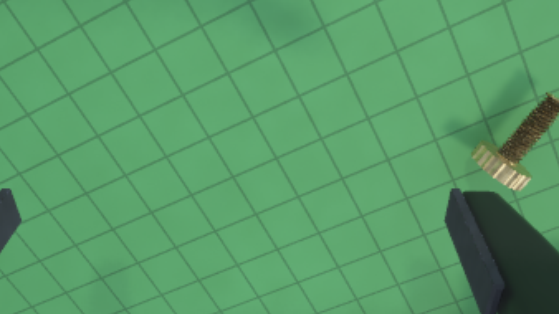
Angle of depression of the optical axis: 62 deg
